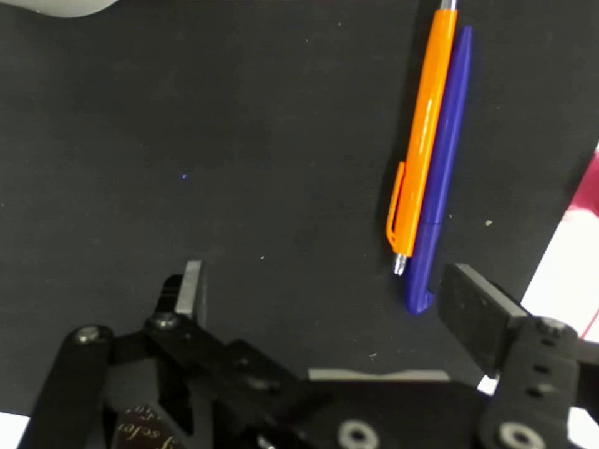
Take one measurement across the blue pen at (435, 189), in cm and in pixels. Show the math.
Physical size ≈ 13.9 cm
Edges: (415, 313), (462, 29)
Size in pixels = √((462 - 415)² + (313 - 29)²) = 288 px
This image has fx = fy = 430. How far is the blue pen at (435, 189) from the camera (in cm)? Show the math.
Depth = focal length · physical size / size in pixels = 430 · 13.9 / 288 = 20.8 cm
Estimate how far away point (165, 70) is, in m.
0.195
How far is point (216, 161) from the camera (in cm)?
20.9
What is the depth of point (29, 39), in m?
0.192
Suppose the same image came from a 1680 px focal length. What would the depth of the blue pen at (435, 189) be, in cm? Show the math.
Depth = focal length · physical size / size in pixels = 1680 · 13.9 / 288 = 81.1 cm
